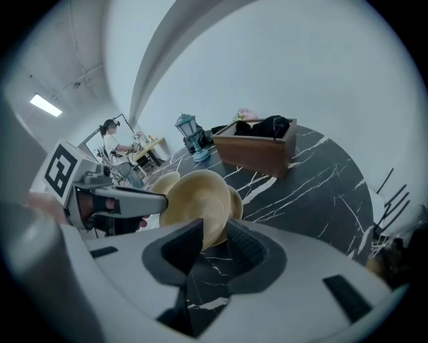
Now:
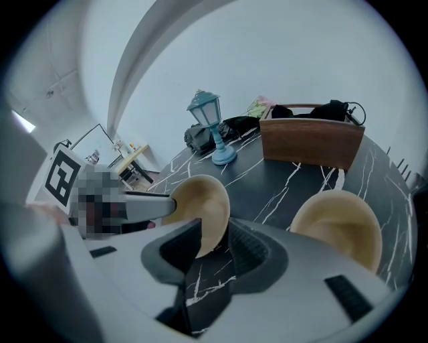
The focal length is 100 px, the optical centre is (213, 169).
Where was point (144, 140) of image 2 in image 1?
[160, 133]
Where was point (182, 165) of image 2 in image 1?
[177, 159]
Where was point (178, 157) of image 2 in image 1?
[178, 153]
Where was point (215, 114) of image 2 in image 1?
[190, 130]
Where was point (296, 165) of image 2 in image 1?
[238, 169]
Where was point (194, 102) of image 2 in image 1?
[178, 121]
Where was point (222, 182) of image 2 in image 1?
[191, 173]
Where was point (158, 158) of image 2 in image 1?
[171, 149]
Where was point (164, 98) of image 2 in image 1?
[177, 101]
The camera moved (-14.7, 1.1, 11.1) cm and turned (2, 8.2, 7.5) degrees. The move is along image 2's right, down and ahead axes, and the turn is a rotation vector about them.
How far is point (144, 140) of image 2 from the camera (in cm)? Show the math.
In image 1: (160, 133)
Lens distortion: too large to triangulate
Depth by eye ~ 125.9 cm
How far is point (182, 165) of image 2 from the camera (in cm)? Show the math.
In image 1: (177, 159)
Lens distortion: small
Without the rotation = (177, 159) rotated by (-2, -8.2, -7.5) degrees = (159, 168)
Disparity in x = 159 - 182 = -23 px
Pixels from centre = 159 - 213 = -54 px
Depth = (focal length * move right - pixels from centre * move ahead) / disparity = (100 * (-14.7) - (-54) * 11.1) / (-23) = (-1470 - (-599.4)) / (-23) = -870.6 / (-23) = 37.9 cm
